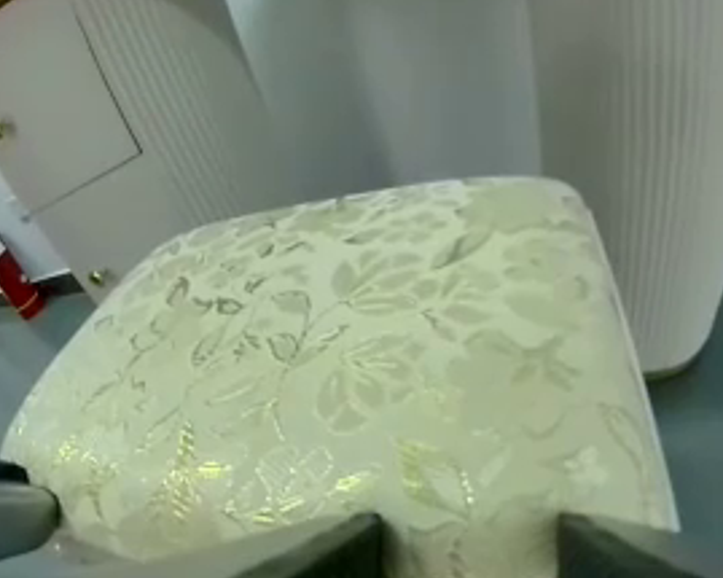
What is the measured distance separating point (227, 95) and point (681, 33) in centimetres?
52.1

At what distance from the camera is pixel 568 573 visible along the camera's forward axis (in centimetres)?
7.6

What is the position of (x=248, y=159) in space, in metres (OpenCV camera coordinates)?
(-0.159, -0.176, 0.562)

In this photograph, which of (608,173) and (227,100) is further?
(227,100)

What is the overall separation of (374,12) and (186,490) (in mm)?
820

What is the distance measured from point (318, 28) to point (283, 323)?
0.797 metres

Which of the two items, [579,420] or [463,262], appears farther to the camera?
[463,262]

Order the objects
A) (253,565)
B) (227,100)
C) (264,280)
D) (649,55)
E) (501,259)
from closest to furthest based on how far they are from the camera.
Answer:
(253,565)
(501,259)
(264,280)
(649,55)
(227,100)

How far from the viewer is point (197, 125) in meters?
0.494

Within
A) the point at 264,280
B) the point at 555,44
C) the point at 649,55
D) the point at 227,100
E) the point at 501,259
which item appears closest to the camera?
the point at 501,259

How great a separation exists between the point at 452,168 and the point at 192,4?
573mm

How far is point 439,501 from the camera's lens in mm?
95

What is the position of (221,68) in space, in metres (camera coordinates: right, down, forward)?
(-0.192, -0.285, 0.510)

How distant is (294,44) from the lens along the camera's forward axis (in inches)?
30.71

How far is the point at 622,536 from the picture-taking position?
2.45 inches

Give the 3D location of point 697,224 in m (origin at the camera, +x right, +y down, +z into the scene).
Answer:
(0.353, -0.077, 0.335)

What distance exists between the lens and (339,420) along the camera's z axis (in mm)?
118

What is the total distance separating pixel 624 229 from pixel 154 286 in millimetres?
432

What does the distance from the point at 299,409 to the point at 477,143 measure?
0.790m

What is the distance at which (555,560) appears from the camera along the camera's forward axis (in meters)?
0.082

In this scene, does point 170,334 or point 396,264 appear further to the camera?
point 170,334

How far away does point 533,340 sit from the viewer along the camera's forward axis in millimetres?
112

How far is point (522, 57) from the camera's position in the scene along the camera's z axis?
65.8 centimetres
